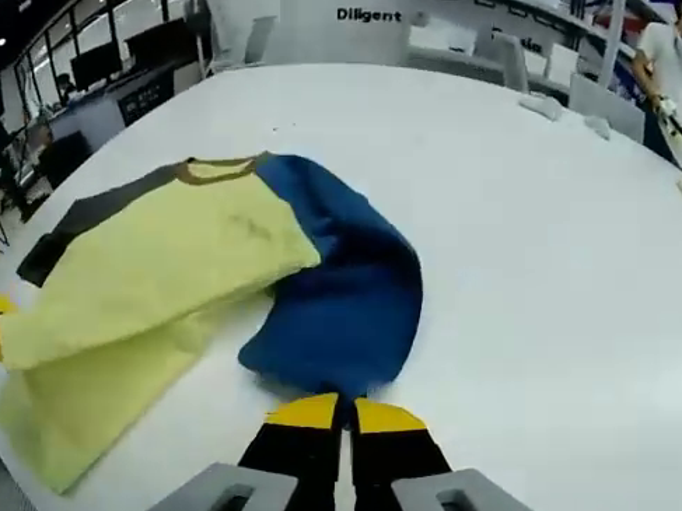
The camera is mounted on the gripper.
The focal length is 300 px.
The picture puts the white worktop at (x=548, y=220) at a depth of 291 millimeters.
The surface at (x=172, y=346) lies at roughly 192 millimeters from the camera.
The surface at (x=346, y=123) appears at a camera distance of 451 millimeters.
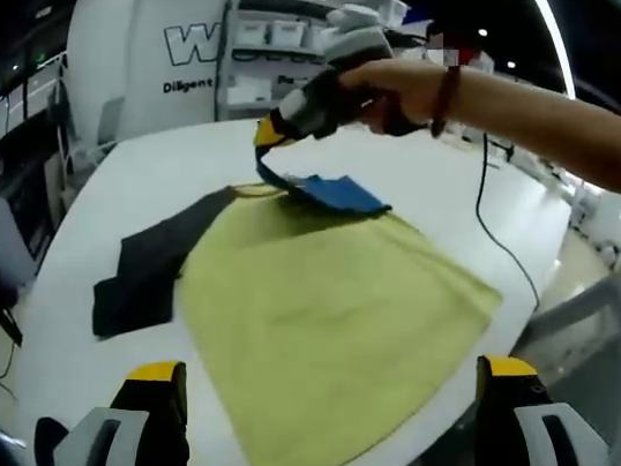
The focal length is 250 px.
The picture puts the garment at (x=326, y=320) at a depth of 233 millimeters.
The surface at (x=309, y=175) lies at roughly 504 millimeters from the camera.
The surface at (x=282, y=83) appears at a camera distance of 2470 millimeters.
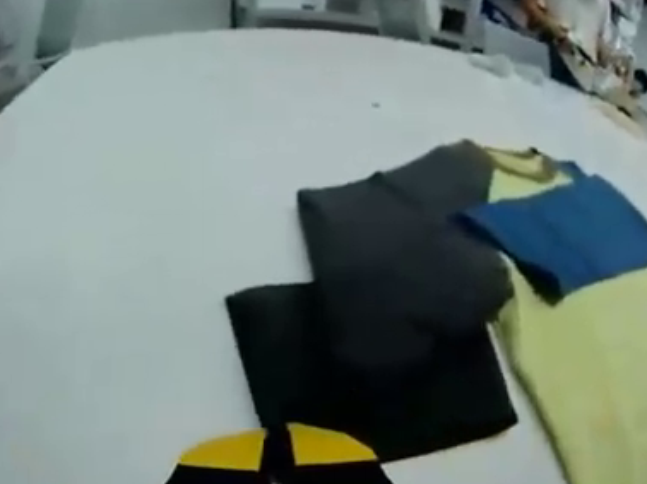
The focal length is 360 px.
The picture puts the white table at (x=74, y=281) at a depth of 156 millimeters.
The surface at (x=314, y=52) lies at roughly 607 millimeters from the camera.
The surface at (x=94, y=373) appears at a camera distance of 122 millimeters.
